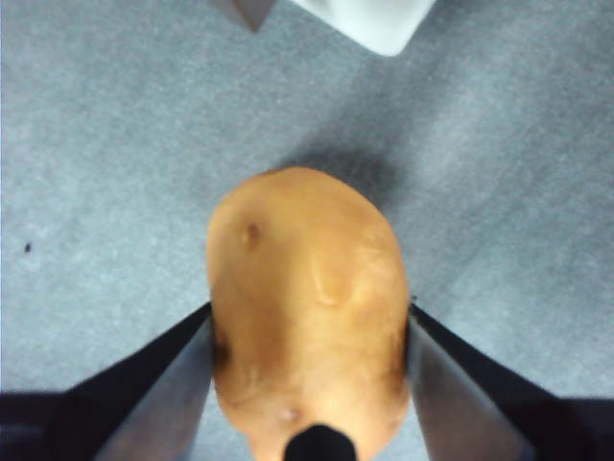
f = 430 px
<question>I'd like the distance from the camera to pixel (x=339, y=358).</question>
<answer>Depth: 99 mm.</answer>
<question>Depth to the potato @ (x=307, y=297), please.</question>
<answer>Looks like 97 mm.</answer>
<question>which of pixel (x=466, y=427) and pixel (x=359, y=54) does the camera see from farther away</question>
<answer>I think pixel (x=359, y=54).</answer>
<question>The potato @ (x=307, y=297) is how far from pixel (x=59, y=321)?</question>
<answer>approx 123 mm</answer>
